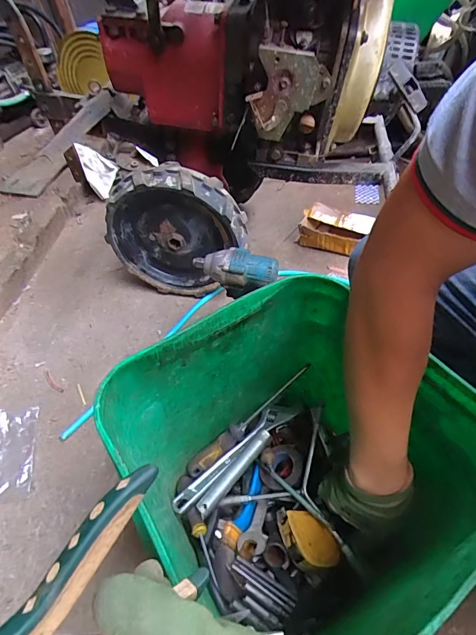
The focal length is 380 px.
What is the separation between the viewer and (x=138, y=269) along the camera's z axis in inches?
34.33

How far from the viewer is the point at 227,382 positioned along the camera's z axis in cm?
51.7

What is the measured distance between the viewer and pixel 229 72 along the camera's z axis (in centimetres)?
58.5

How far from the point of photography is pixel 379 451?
0.36m

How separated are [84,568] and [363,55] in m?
0.66

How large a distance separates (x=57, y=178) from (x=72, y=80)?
61.5 cm

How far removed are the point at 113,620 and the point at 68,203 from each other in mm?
1170

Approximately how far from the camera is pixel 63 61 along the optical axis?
1.36m

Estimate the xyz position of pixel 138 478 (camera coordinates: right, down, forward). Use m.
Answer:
(-0.047, 0.077, 0.180)

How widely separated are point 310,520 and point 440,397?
0.24 m

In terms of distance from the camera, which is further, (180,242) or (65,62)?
(65,62)

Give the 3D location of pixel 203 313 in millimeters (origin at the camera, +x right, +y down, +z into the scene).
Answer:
(-80, -9, 874)

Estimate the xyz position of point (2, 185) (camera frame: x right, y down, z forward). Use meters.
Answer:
(-0.749, -0.419, 1.196)

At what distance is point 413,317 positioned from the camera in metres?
0.29

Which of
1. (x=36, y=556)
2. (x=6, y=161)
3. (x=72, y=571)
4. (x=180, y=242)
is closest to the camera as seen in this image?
(x=72, y=571)

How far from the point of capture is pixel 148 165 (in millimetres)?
1408

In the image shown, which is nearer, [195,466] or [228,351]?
[228,351]

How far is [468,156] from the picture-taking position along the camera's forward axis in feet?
0.71

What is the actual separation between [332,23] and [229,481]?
2.144 ft

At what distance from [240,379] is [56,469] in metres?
0.39

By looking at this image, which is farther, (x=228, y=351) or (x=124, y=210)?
(x=124, y=210)

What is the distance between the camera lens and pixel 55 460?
2.185ft

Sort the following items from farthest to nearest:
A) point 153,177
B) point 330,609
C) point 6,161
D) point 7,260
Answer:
point 6,161
point 7,260
point 153,177
point 330,609
